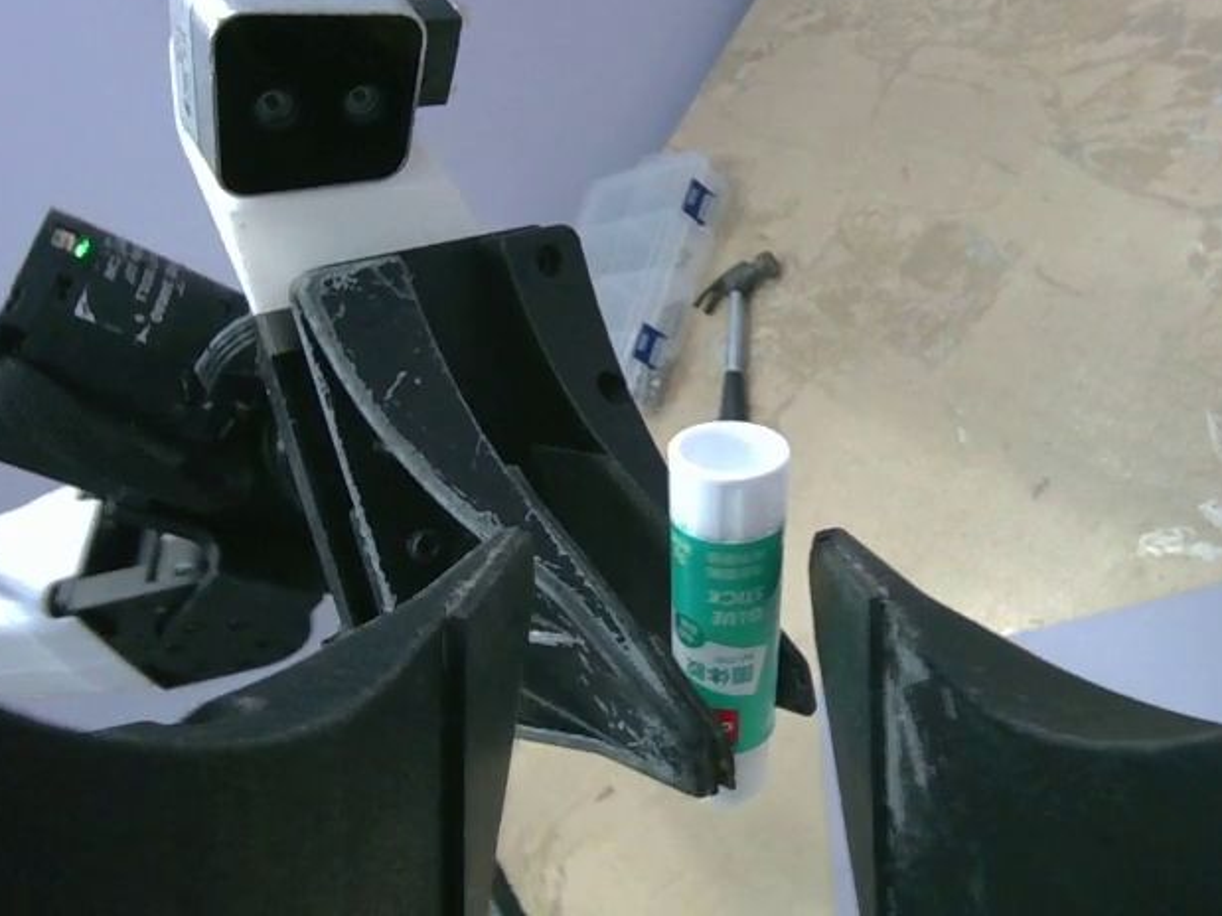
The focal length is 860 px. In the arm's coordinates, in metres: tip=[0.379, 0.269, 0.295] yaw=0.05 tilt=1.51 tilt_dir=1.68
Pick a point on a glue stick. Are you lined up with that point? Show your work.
Glue stick: pixel (725, 457)
Spot straight below the gripper: (673, 607)
Offset right in the picture: about 0.024 m
Offset up in the picture: about 0.013 m
Picture right, in the arm's axes = (cos(yaw), sin(yaw)) = (cos(0.05), sin(0.05)) = (0.999, 0.050)
Picture up, in the arm's axes = (-sin(yaw), cos(yaw)) = (-0.050, 0.999)
Move = offset right * picture right + offset up * picture up = 0.024 * (0.999, 0.050) + 0.013 * (-0.050, 0.999) = (0.023, 0.014) m
Target = tip + move = (0.379, 0.269) + (0.023, 0.014) = (0.402, 0.283) m
Length of the move = sqrt(0.023^2 + 0.014^2) = 0.027 m
Lined up (within 0.02 m)? 0.027 >= 0.02, so no
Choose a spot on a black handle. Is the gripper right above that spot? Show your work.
Black handle: pixel (731, 391)
Spot straight below the gripper: (673, 607)
Offset right in the picture: about -0.162 m (as if seen from straight overhead; perspective puts the point's pixel right of the landing spot)
Offset up in the picture: about 0.306 m
Picture right, in the arm's axes = (cos(yaw), sin(yaw)) = (cos(0.05), sin(0.05)) = (0.999, 0.050)
Picture up, in the arm's axes = (-sin(yaw), cos(yaw)) = (-0.050, 0.999)
Move = offset right * picture right + offset up * picture up = -0.162 * (0.999, 0.050) + 0.306 * (-0.050, 0.999) = (-0.177, 0.298) m
Target = tip + move = (0.379, 0.269) + (-0.177, 0.298) = (0.202, 0.567) m
Length of the move = sqrt((-0.177)^2 + 0.298^2) = 0.347 m
Lined up (within 0.02 m)? 0.347 >= 0.02, so no
